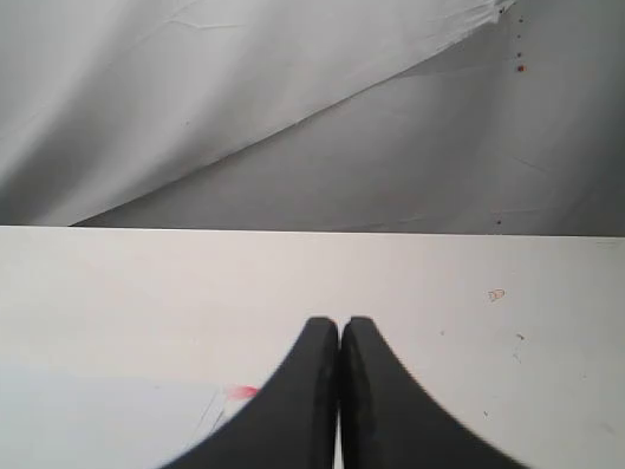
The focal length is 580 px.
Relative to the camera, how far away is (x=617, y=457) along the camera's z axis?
36.2 cm

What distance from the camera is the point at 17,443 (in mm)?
418

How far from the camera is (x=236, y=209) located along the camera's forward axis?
102.8 cm

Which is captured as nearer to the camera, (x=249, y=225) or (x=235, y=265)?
(x=235, y=265)

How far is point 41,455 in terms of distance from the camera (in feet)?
1.329

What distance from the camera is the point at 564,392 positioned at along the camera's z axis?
41.7 centimetres

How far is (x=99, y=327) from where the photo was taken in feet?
1.812

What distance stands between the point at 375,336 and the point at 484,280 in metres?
0.487

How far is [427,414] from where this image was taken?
0.079 metres

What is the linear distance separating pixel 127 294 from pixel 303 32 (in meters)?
0.472

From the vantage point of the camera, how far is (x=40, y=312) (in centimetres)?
58.5

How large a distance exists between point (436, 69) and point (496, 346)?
502mm

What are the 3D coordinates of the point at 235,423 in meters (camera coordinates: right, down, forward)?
(-0.010, 0.025, 0.077)

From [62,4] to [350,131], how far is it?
48.5 cm

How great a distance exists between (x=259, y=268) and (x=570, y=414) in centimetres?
34.4

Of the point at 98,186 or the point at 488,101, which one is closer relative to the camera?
the point at 488,101

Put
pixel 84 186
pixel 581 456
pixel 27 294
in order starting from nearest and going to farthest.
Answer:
pixel 581 456 → pixel 27 294 → pixel 84 186

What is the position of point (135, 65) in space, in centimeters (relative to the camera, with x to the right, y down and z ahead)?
(-28.0, -26.8, 93.5)

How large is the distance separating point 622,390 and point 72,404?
0.403 metres

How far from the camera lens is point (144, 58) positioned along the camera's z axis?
92.6 cm

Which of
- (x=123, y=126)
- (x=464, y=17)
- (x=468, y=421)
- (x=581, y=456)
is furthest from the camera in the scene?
(x=123, y=126)

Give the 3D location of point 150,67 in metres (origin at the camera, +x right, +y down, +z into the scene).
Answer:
(-0.255, -0.263, 0.931)

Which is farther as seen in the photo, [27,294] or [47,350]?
[27,294]
